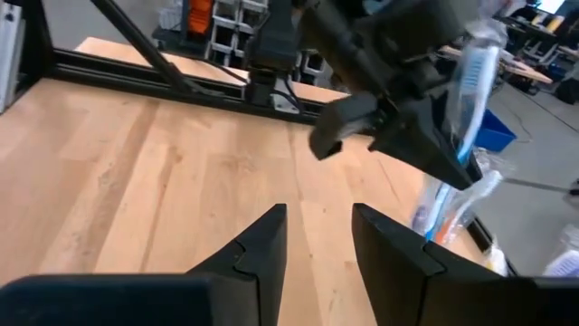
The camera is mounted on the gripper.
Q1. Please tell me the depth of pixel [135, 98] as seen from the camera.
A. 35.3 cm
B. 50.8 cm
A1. B

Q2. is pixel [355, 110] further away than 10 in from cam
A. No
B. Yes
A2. A

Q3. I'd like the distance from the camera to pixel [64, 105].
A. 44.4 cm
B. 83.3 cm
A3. A

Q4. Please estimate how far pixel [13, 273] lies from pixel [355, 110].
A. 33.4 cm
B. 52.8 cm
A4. A

